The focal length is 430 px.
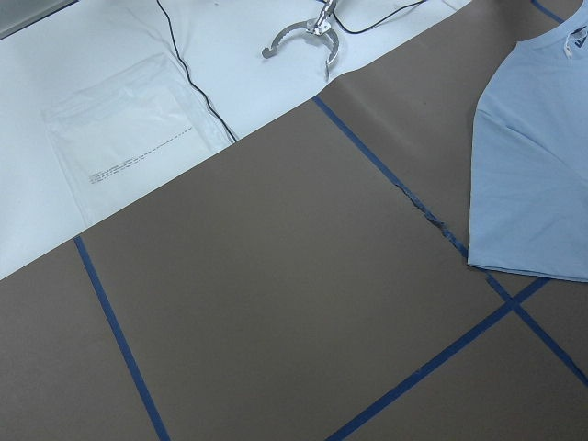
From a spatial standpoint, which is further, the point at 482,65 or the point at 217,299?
the point at 482,65

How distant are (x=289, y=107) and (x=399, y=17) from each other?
0.31 metres

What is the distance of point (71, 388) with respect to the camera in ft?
1.62

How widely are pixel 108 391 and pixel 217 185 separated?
0.957 ft

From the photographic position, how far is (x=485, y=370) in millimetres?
456

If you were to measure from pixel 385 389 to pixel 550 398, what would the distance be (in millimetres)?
167

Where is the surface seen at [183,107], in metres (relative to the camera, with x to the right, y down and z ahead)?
(-0.213, -0.221, 0.821)

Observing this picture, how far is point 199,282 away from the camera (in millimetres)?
538

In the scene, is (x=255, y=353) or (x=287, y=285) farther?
(x=287, y=285)

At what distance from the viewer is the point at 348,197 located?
0.57 metres

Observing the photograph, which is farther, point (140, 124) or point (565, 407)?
point (140, 124)

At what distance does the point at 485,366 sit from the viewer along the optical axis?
1.505ft

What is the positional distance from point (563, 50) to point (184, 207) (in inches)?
24.28

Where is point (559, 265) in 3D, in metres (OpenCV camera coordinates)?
(0.310, 0.049, 0.499)

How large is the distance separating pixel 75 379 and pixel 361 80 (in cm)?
56.7

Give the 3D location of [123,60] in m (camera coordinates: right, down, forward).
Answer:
(-0.360, -0.343, 0.898)

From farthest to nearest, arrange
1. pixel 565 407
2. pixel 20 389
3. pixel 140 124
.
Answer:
pixel 140 124, pixel 20 389, pixel 565 407

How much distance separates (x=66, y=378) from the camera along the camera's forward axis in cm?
49.9

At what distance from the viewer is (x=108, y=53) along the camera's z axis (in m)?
0.91

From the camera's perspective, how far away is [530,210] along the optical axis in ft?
1.75

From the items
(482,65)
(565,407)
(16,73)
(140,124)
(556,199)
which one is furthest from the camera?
(16,73)

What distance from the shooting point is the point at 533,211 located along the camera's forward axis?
0.53 meters

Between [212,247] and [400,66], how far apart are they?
0.40 metres
